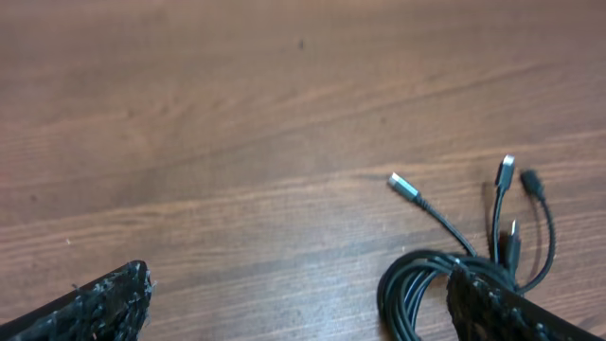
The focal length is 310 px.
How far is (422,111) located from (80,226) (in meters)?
0.355

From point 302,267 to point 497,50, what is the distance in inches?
16.08

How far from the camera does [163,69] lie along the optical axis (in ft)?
1.223

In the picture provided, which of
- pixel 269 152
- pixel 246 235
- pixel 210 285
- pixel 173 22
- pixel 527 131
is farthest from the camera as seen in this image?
pixel 173 22

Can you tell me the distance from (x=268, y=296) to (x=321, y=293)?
40mm

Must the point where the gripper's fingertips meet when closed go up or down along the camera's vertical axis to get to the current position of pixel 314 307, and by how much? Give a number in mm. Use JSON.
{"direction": "down", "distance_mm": 67}

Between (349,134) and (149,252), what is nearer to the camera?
(149,252)

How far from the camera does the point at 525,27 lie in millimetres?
464

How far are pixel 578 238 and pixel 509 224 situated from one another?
0.192ft

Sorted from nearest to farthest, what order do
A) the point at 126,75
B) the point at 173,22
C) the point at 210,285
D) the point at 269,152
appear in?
the point at 210,285 < the point at 269,152 < the point at 126,75 < the point at 173,22

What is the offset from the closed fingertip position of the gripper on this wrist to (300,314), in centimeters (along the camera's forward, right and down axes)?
(12.9, -0.1, 7.1)

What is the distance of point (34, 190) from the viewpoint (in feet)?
0.894

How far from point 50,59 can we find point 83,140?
15.8cm

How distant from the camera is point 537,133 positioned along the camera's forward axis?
338 millimetres

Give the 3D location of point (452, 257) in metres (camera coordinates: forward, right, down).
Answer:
(0.219, 0.106, 0.062)

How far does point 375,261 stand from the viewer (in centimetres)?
24.9

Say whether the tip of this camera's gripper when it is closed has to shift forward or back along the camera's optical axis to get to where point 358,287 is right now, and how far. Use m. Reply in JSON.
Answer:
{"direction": "forward", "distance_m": 0.141}

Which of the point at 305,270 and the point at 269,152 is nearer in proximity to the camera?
the point at 305,270

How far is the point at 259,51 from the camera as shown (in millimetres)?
400

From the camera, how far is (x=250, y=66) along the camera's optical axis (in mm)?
382

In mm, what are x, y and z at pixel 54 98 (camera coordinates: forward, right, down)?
(340, -278, -81)

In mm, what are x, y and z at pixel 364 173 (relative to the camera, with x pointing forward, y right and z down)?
(297, 58, 3)

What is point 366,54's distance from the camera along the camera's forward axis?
1.335ft

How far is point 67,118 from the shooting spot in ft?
1.057

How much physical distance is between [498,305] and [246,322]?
0.615ft

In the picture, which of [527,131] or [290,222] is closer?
[290,222]

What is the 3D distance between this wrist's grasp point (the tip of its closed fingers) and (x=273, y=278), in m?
0.153
